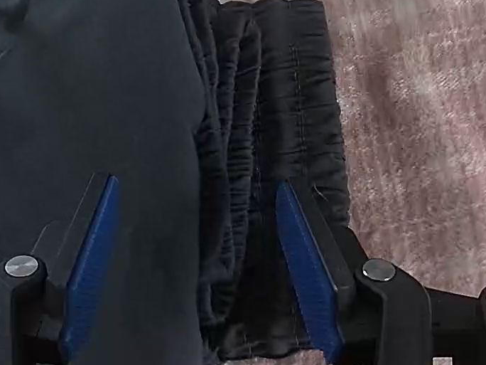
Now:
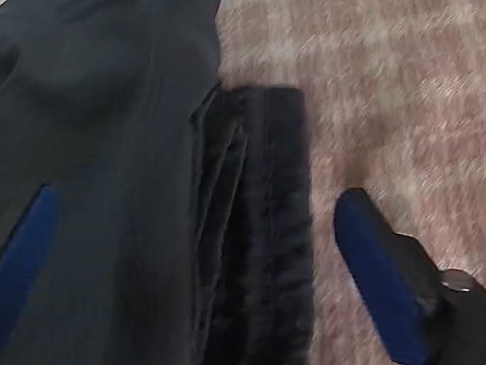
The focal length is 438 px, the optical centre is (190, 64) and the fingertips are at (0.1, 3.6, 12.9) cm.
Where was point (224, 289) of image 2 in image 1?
[259, 183]
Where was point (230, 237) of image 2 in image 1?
[261, 132]
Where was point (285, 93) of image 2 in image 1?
[307, 2]
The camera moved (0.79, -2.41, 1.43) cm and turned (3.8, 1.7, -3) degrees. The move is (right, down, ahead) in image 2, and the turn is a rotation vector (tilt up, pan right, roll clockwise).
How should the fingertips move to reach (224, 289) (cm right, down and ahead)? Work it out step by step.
In image 1: (259, 183)
Lens distortion: too large to triangulate
Depth by eye ≈ 14.4 cm
Right of the camera ≈ 1.2 cm
Down from the camera ≈ 8.2 cm
From the fingertips = (right, down, depth) − fingertips = (1.2, 8.2, 14.4) − (0.1, 3.6, 12.9) = (1.1, 4.6, 1.5) cm
Between the fingers? no
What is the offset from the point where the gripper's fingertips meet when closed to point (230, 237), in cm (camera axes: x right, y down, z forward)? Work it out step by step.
In image 1: (261, 132)
Lens distortion: too large to triangulate
Depth by eye ≈ 15.4 cm
Right of the camera ≈ 1.5 cm
Down from the camera ≈ 6.4 cm
From the fingertips = (right, down, depth) − fingertips = (1.5, 6.4, 15.4) − (0.1, 3.6, 12.9) = (1.4, 2.8, 2.5) cm
Between the fingers? no
